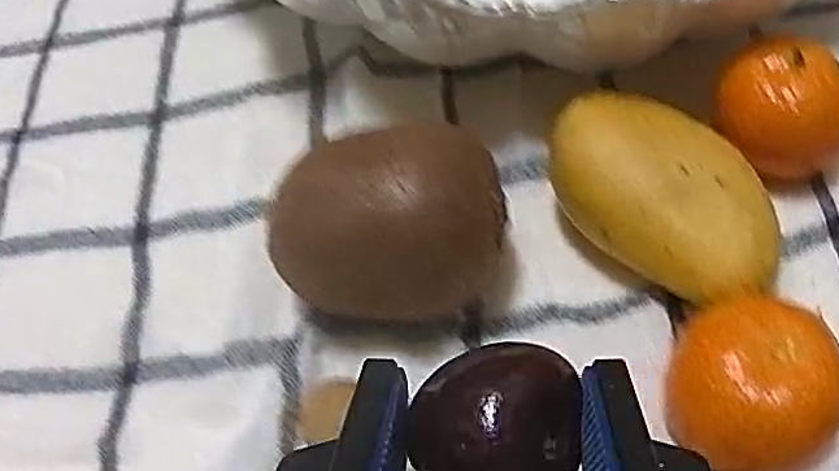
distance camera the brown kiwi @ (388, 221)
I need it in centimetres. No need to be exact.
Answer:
19 cm
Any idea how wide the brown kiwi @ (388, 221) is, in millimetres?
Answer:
61 mm
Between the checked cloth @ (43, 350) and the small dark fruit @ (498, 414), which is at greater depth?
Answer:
the checked cloth
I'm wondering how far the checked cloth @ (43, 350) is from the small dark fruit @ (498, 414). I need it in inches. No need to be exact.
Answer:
7 in
